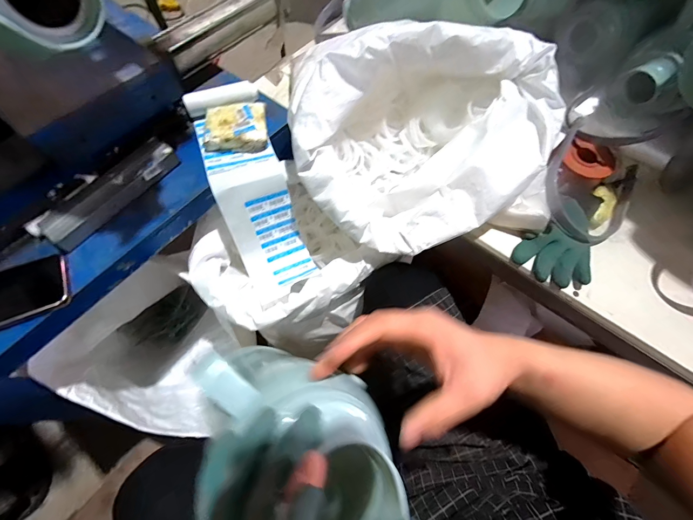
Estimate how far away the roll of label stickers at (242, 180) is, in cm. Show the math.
Edges: (216, 86), (286, 294)
Physical span: about 36.7 cm
Span in the image = sqrt((286 - 216)^2 + (294 - 86)^2) = 219 px
Focal length: about 310 px
Distance from the camera = focal length * physical span / span in the image = 310 * 36.7 / 219 = 51.9 cm
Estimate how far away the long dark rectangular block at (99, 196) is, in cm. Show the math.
Edges: (47, 240), (171, 147)
Physical span: about 22.7 cm
Span in the image = sqrt((171 - 47)^2 + (240 - 147)^2) = 155 px
Distance from the camera = focal length * physical span / span in the image = 310 * 22.7 / 155 = 45.4 cm
